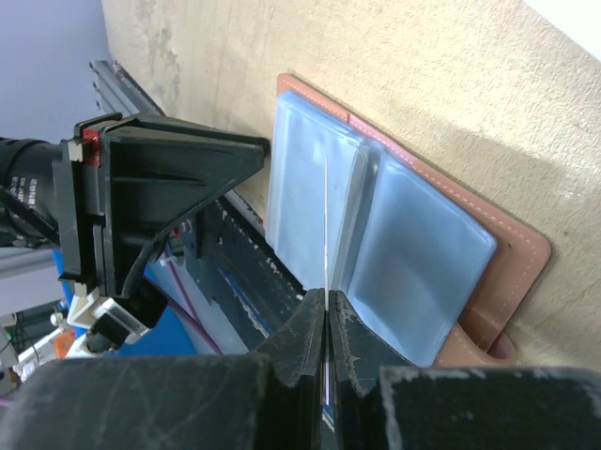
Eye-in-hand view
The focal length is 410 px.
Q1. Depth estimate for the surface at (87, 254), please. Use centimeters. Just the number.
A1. 24.1

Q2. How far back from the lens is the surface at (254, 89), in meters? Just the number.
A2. 0.254

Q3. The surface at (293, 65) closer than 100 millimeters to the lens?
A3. no

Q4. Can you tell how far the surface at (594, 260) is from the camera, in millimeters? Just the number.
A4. 111

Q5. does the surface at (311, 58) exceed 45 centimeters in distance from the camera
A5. no

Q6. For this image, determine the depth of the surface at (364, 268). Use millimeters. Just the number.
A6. 185

